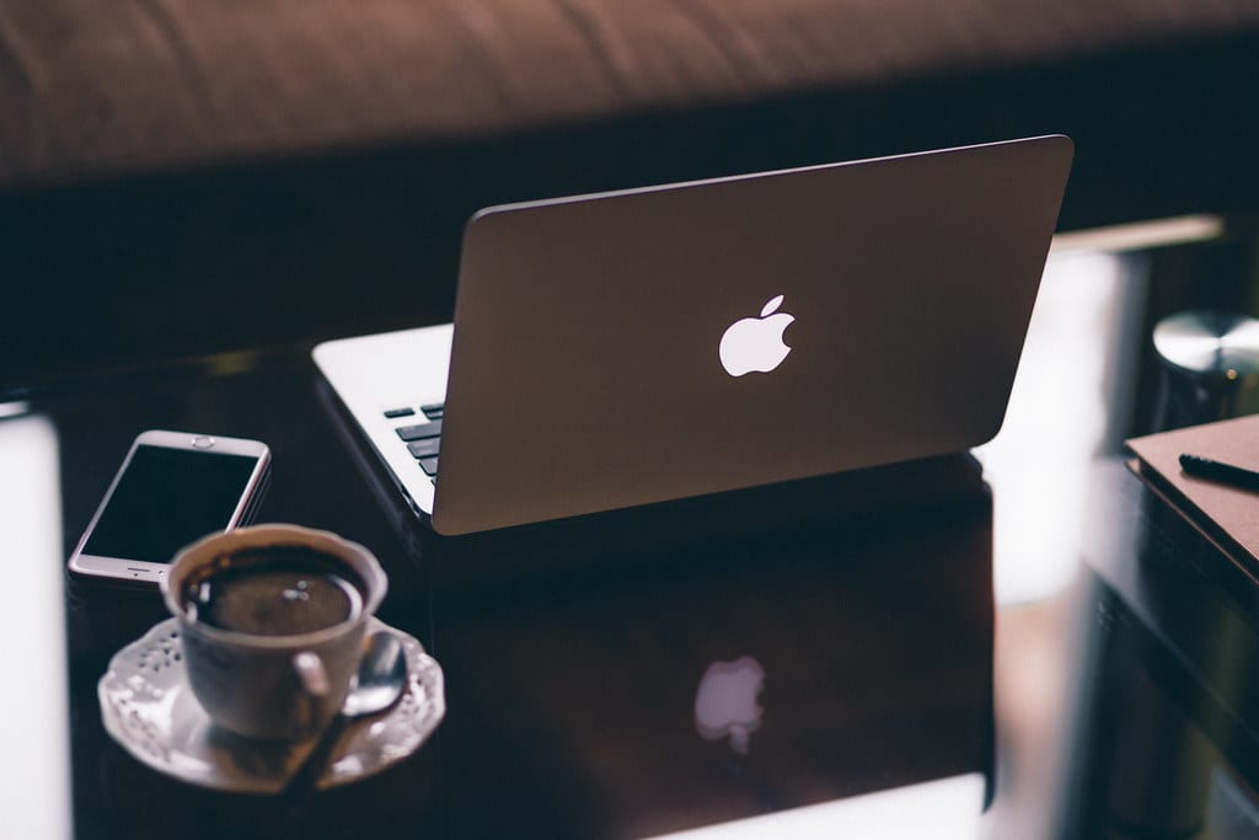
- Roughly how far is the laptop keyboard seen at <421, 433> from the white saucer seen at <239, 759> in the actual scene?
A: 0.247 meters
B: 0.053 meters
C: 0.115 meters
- A
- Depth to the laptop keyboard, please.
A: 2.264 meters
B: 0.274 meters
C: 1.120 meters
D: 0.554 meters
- C
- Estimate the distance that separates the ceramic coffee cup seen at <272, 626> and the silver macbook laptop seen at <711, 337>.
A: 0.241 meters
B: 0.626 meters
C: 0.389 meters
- A
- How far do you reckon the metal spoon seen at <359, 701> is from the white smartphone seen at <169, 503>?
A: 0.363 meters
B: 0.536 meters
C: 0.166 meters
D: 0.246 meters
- C
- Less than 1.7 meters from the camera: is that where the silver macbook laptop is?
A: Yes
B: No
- A
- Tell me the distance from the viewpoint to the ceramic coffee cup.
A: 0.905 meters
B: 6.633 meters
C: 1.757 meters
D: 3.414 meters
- A
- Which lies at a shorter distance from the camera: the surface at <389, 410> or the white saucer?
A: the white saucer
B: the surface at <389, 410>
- A
